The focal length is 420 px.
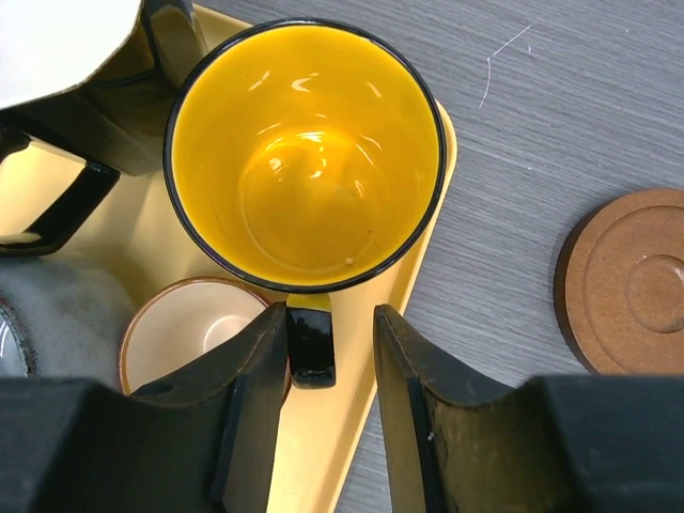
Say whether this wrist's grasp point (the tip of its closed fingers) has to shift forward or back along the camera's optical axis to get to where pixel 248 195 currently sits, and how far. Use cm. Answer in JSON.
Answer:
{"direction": "forward", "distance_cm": 1.9}

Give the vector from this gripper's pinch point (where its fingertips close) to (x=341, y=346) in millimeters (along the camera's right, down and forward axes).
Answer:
(5, 25, 59)

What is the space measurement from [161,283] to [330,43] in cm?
13.9

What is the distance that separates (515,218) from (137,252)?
0.640 feet

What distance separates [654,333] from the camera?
0.211m

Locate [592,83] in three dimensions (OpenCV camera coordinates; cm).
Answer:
(13.9, -9.6, 22.6)

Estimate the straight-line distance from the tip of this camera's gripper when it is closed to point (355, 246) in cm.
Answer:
3.1

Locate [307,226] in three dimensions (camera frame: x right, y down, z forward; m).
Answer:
(-0.012, -0.015, 0.174)

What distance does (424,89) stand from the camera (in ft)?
0.431

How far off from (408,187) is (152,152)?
3.95 inches

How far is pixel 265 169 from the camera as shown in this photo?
0.169 metres

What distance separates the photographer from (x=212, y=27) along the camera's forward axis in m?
0.213

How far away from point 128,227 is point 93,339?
0.270 feet

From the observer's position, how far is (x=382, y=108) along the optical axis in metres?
0.145

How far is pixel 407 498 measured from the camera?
0.271 ft

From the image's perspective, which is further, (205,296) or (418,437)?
(205,296)

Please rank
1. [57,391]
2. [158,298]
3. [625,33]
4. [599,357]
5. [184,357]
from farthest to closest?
[625,33]
[599,357]
[184,357]
[158,298]
[57,391]

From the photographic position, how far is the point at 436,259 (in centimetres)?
21.7

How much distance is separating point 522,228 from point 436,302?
0.198 ft

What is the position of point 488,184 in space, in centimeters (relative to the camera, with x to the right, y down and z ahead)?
(8.0, -4.1, 22.0)

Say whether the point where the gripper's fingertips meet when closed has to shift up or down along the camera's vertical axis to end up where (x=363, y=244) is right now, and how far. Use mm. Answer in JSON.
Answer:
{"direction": "up", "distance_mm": 25}

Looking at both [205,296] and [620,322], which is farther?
[620,322]

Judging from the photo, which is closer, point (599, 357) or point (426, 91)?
point (426, 91)

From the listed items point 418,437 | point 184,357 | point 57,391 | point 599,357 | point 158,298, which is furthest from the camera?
point 599,357

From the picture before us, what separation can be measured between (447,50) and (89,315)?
211mm

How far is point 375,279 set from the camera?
0.212 m

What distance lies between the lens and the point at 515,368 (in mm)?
215
